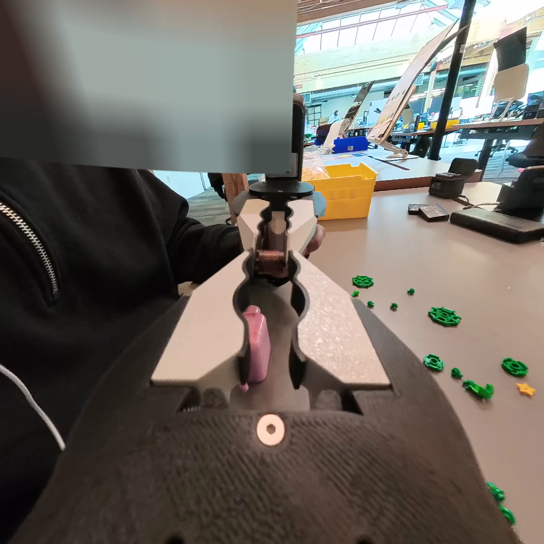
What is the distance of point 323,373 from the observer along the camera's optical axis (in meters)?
0.07

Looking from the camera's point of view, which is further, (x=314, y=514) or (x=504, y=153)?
(x=504, y=153)

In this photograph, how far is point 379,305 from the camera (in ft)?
0.95

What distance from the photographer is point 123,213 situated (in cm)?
28.9

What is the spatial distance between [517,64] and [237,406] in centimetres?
313.5

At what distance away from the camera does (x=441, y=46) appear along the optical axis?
3.019 feet

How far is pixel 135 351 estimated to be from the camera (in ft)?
0.23

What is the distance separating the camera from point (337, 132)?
2.19 m

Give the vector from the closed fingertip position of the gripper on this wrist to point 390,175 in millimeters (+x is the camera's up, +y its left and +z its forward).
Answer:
(337, -434, 682)

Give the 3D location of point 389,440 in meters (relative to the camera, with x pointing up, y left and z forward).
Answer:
(-0.036, -0.025, 0.048)

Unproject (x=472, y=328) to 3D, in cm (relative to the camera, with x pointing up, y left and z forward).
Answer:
(-6.0, -21.4, 24.3)

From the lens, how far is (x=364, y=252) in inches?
16.25

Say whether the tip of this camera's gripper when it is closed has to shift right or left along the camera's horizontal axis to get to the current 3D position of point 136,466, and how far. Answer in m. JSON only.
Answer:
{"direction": "left", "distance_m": 0.026}

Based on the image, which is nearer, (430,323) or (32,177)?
(32,177)

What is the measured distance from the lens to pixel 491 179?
9.919ft

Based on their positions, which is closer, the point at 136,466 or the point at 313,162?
the point at 136,466

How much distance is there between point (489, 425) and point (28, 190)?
16.00 inches

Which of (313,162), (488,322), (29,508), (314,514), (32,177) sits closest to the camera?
(314,514)

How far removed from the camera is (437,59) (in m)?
4.99

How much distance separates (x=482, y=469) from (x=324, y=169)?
26.20 inches

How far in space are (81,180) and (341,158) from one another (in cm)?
148.3

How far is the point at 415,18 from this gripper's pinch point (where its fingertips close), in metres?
7.67

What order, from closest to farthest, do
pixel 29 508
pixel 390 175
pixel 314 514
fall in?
pixel 314 514 → pixel 29 508 → pixel 390 175

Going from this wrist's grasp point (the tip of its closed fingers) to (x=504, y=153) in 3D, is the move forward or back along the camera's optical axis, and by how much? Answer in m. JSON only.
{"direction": "forward", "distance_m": 3.719}

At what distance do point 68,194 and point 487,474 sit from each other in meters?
0.41

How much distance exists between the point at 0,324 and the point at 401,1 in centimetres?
711.9

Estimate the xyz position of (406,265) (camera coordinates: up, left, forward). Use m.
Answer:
(0.011, -0.214, 0.364)
